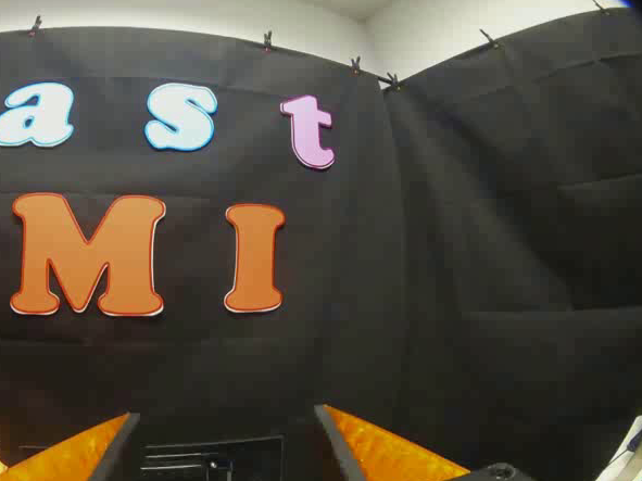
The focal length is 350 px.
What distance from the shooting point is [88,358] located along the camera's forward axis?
63.9 centimetres

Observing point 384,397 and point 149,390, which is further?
point 384,397

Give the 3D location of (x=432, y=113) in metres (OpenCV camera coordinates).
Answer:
(0.463, -0.557, 1.226)

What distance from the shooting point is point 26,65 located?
0.614 m

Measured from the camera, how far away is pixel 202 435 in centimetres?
75.9

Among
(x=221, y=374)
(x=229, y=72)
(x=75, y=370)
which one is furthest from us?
(x=229, y=72)

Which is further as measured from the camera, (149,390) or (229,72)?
(229,72)

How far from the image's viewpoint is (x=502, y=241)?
95.1 centimetres

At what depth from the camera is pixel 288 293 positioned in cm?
95.6

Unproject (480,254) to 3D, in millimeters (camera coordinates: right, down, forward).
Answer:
(501, 39, 1000)

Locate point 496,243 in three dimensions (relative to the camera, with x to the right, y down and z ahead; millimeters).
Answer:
(543, 0, 964)

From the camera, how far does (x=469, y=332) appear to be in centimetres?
96.8

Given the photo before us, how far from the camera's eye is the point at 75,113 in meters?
0.699

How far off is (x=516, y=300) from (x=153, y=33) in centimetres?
144.2

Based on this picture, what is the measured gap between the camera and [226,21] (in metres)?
1.099

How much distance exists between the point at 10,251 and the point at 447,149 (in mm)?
1365

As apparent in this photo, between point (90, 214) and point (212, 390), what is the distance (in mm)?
601

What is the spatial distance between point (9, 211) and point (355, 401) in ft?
3.927

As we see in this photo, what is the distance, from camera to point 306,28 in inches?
52.85

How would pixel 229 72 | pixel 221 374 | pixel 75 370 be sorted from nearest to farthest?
pixel 75 370
pixel 221 374
pixel 229 72

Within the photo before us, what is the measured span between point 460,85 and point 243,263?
3.618 feet

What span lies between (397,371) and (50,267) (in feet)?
3.739

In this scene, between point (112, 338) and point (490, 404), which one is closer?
point (112, 338)
